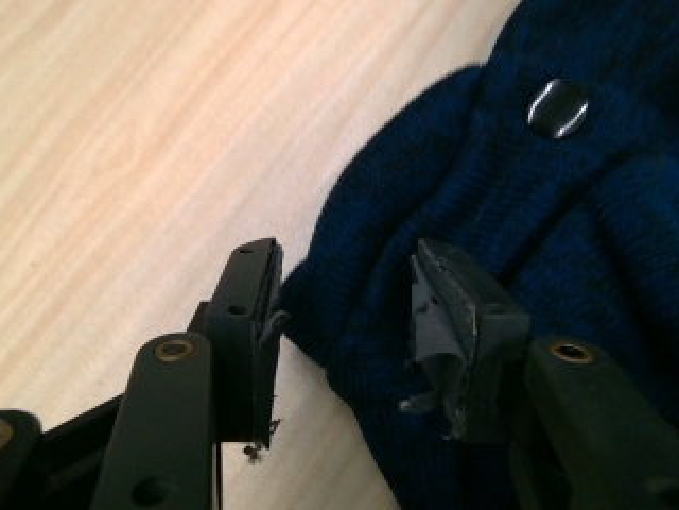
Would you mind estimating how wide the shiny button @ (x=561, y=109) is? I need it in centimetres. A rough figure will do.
1 cm.
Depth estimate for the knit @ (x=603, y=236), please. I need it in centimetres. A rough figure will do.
9 cm.
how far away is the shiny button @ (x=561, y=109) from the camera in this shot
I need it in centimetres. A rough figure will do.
10 cm.
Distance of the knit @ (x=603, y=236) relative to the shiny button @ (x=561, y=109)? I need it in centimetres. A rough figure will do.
3 cm.
